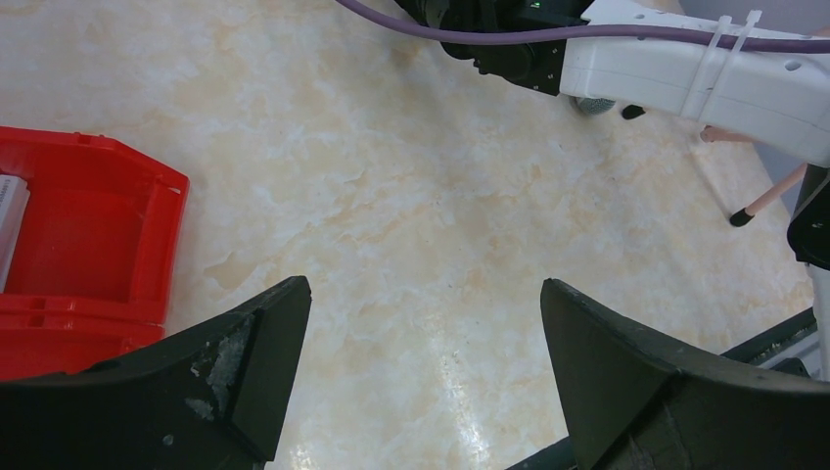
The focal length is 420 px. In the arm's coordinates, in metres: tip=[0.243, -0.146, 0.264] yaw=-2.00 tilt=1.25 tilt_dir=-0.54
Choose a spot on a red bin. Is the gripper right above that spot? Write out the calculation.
Red bin: pixel (89, 236)
Where the gripper would land: (331, 352)
Error right in the image ≈ -0.200 m
Error up in the image ≈ 0.082 m
Image right, in the arm's axes = (cos(yaw), sin(yaw)) = (cos(-2.00), sin(-2.00)) = (-0.416, -0.909)
Image up, in the arm's axes = (-sin(yaw), cos(yaw)) = (0.909, -0.416)
Move = error right × image right + error up × image up = -0.200 × (-0.416, -0.909) + 0.082 × (0.909, -0.416) = (0.158, 0.148) m
Goal = tip + move = (0.243, -0.146) + (0.158, 0.148) = (0.401, 0.002) m
Distance to move = √(0.158² + 0.148²) = 0.216 m
Lined up (within 0.02 m)? 0.216 ≥ 0.02, so no
